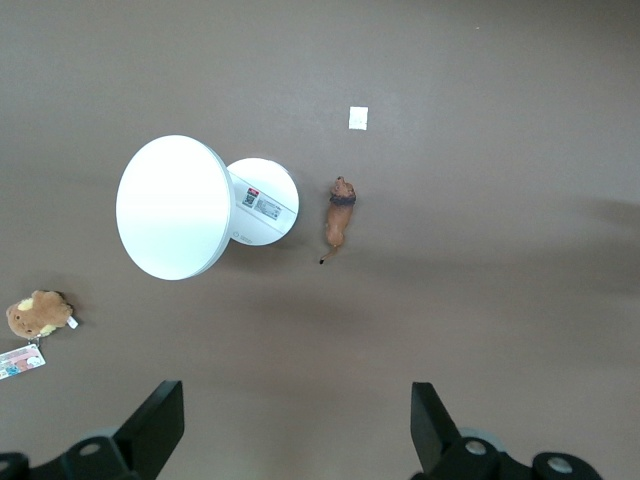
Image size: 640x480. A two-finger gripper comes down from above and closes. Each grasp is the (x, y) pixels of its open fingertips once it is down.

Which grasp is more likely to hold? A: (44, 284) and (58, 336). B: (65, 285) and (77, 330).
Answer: A

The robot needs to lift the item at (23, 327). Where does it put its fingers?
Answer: [[29, 287], [62, 334]]

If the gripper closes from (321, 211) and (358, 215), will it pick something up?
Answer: Yes

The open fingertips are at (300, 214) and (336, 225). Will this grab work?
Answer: No

